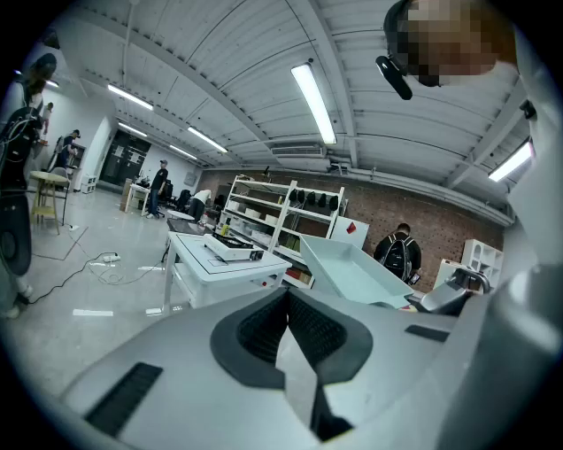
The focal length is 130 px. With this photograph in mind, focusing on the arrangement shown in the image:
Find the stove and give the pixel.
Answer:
(230, 247)

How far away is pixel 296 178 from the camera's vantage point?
3.456 m

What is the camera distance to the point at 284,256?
3.178m

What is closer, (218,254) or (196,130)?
(218,254)

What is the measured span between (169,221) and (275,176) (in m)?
3.034

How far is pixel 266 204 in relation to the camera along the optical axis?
3098 mm

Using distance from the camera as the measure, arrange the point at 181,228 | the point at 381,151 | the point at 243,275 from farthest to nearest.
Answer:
the point at 381,151 > the point at 181,228 > the point at 243,275

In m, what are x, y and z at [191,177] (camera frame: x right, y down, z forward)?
(-4.099, -2.150, 5.238)

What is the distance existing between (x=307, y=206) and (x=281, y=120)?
195.7 cm

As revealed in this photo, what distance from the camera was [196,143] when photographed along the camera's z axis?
13.222ft

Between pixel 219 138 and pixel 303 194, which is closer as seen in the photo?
pixel 303 194

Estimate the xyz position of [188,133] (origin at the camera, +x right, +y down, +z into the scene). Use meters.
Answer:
(-3.059, -3.009, 3.359)

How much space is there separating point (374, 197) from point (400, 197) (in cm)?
56.6

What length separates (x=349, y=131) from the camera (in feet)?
5.367

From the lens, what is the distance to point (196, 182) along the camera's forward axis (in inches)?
219.26

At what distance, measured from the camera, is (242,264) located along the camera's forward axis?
77.8cm

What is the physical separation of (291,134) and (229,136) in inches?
75.70

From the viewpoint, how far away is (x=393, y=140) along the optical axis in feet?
4.970

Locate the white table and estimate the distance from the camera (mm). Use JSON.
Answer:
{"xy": [197, 268], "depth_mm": 522}
